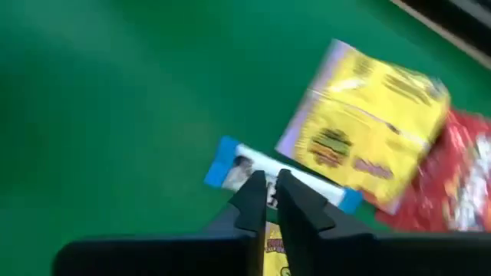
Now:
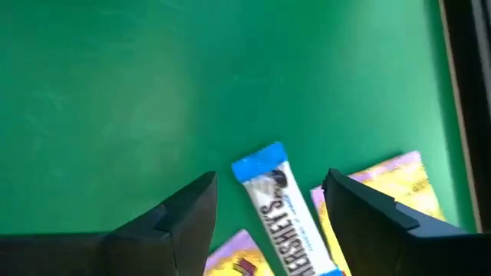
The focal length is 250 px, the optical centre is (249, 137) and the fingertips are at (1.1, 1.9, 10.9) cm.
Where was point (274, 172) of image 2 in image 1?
[237, 161]
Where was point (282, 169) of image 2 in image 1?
[241, 154]
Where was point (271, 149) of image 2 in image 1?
[223, 145]
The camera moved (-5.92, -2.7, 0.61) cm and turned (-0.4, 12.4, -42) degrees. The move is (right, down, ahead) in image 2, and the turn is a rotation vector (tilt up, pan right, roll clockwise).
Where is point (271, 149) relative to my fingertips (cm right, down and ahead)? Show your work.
In image 1: (223, 145)
Lens distortion: small
Corrected for the turn = (223, 145) rotated by (0.4, -12.4, 42) degrees = (173, 104)
Shift in x = 173 - 271 = -98 px
Pixels from centre = 173 - 249 = -76 px
Depth = (focal length * move right - pixels from centre * move ahead) / shift = (250 * (-5.92) - (-76) * 0.61) / (-98) = (-1480 - (-46.36)) / (-98) = -1433.64 / (-98) = 14.6 cm
Right of the camera = (x - centre x) * depth / focal length = (271 - 249) * 14.6 / 250 = 1.3 cm
Down from the camera = (y - centre y) * depth / focal length = (149 - 137) * 14.6 / 250 = 0.7 cm
From the fingertips = (right, down, depth) - fingertips = (1.3, 0.7, 14.6) - (1.1, 1.9, 10.9) = (0.2, -1.2, 3.7) cm
Is that point where the fingertips would close? no
